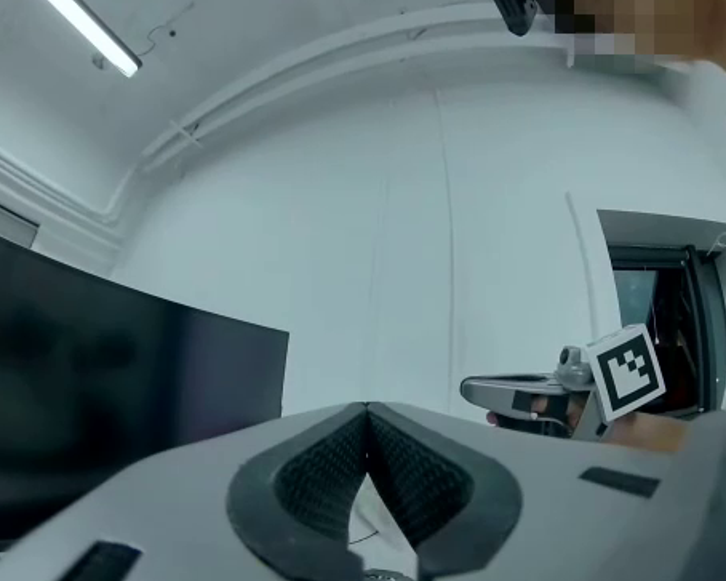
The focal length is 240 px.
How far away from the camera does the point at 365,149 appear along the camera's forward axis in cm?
125.7

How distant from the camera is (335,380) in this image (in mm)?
921

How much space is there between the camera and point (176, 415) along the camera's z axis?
30.5cm

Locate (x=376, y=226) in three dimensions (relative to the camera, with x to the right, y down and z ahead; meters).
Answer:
(0.061, -0.289, 1.064)

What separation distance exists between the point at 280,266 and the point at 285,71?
4.702ft

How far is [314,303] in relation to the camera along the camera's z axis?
1061 mm

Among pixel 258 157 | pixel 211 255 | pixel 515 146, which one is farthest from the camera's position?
pixel 258 157

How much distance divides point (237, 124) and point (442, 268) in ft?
8.204

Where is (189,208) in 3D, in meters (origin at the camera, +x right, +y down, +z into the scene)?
(-1.557, -0.724, 1.839)

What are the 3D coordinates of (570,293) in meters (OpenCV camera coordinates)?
(0.727, 0.015, 0.693)

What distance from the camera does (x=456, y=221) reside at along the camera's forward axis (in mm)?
933

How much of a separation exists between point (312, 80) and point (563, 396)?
1918mm

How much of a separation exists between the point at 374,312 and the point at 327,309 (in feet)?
0.718

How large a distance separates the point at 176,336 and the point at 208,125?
2231mm

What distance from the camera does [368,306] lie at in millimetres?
962

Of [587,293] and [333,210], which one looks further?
[333,210]

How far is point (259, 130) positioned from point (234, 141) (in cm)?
34.5

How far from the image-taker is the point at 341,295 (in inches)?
40.25

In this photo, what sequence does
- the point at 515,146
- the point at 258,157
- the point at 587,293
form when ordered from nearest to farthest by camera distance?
the point at 587,293, the point at 515,146, the point at 258,157

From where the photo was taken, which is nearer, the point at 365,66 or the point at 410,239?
the point at 410,239

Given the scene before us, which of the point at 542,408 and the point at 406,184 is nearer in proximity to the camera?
the point at 542,408

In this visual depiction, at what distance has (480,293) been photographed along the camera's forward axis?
0.817 metres

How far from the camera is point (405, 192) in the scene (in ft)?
3.493
